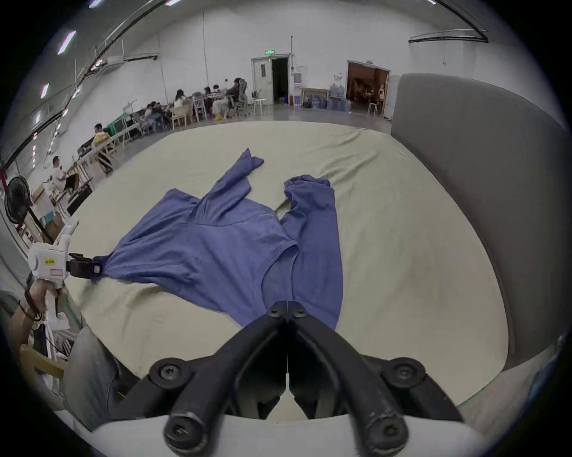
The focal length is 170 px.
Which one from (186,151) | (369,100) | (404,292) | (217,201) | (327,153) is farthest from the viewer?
(369,100)

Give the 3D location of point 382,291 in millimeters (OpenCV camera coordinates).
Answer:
(166, 108, 248)

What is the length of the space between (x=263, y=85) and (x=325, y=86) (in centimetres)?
233.9

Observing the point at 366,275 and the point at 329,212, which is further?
the point at 329,212

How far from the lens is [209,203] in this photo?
1.355ft

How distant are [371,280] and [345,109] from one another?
20.685ft

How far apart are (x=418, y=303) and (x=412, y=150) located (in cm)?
92.5

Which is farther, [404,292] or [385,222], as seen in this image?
[385,222]

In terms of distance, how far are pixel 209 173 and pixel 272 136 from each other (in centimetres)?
42.8

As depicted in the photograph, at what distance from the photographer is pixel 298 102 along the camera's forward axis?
5121 mm

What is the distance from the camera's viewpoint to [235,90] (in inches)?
127.83

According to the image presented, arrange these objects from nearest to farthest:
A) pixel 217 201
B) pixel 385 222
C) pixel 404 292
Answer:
pixel 404 292, pixel 385 222, pixel 217 201

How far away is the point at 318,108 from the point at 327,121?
212.3 cm

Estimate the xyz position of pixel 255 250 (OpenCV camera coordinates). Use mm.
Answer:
(-55, 39, 299)

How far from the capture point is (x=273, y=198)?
0.423 m

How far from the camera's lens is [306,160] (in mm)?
574

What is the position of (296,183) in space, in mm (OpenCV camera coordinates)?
(29, -123, 447)

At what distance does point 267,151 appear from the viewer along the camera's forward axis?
644 millimetres

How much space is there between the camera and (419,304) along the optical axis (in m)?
0.220

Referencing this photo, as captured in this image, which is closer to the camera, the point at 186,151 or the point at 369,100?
the point at 186,151

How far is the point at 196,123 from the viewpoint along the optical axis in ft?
13.452

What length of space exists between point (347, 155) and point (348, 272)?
0.523 metres

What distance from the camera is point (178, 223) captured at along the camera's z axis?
36.6 cm
